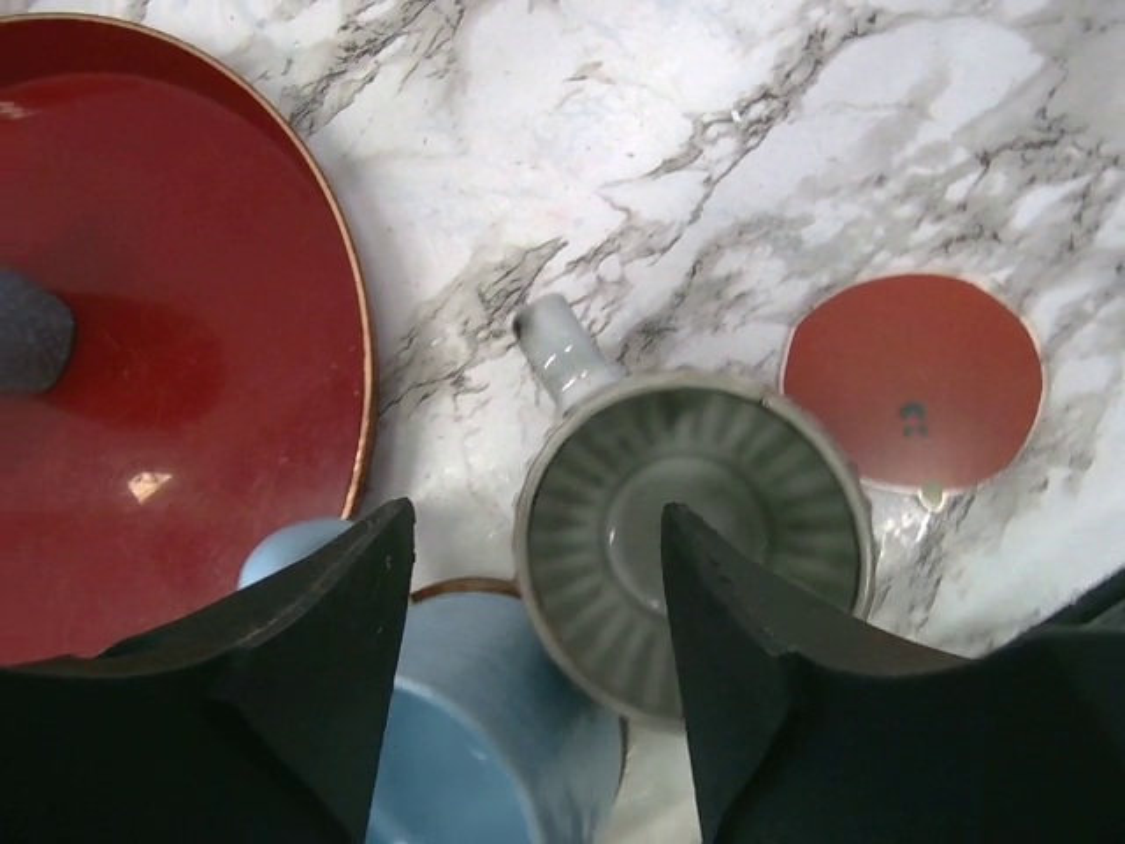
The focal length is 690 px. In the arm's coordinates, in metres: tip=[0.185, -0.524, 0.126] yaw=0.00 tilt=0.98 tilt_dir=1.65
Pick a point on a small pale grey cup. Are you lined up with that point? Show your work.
Small pale grey cup: at (712, 443)
Spot straight below the gripper: (567, 513)
Gap right in the picture ≈ 0.045 m
Gap up in the picture ≈ 0.022 m
Picture right, in the arm's axes = (cos(yaw), sin(yaw)) = (cos(0.00), sin(0.00)) = (1.000, 0.000)
Picture up, in the arm's axes = (-sin(yaw), cos(yaw)) = (0.000, 1.000)
Move = gap right × picture right + gap up × picture up = 0.045 × (1.000, 0.000) + 0.022 × (0.000, 1.000) = (0.045, 0.022) m
New position = tip + move = (0.185, -0.524) + (0.045, 0.022) = (0.230, -0.502) m
Length of the move = √(0.045² + 0.022²) = 0.050 m
Lined up (within 0.02 m)? 0.050 ≥ 0.02, so no
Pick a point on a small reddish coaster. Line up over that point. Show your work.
Small reddish coaster: at (911, 368)
Spot straight below the gripper: (567, 513)
Gap right in the picture ≈ 0.117 m
Gap up in the picture ≈ 0.049 m
Picture right, in the arm's axes = (cos(yaw), sin(yaw)) = (cos(0.00), sin(0.00)) = (1.000, 0.000)
Picture up, in the arm's axes = (-sin(yaw), cos(yaw)) = (0.000, 1.000)
Move = gap right × picture right + gap up × picture up = 0.117 × (1.000, 0.000) + 0.049 × (0.000, 1.000) = (0.117, 0.049) m
New position = tip + move = (0.185, -0.524) + (0.117, 0.049) = (0.302, -0.475) m
Length of the move = √(0.117² + 0.049²) = 0.127 m
Lined up to begin with (within 0.02 m)? 0.127 ≥ 0.02, so no
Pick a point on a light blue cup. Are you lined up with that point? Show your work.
Light blue cup: at (501, 755)
Spot straight below the gripper: (567, 513)
Gap right in the picture ≈ -0.010 m
Gap up in the picture ≈ -0.055 m
Picture right, in the arm's axes = (cos(yaw), sin(yaw)) = (cos(0.00), sin(0.00)) = (1.000, 0.000)
Picture up, in the arm's axes = (-sin(yaw), cos(yaw)) = (0.000, 1.000)
Move = gap right × picture right + gap up × picture up = -0.010 × (1.000, 0.000) + (-0.055) × (0.000, 1.000) = (-0.010, -0.055) m
New position = tip + move = (0.185, -0.524) + (-0.010, -0.055) = (0.175, -0.579) m
Length of the move = √((-0.010)² + (-0.055)²) = 0.056 m
Lined up (within 0.02 m)? 0.056 ≥ 0.02, so no
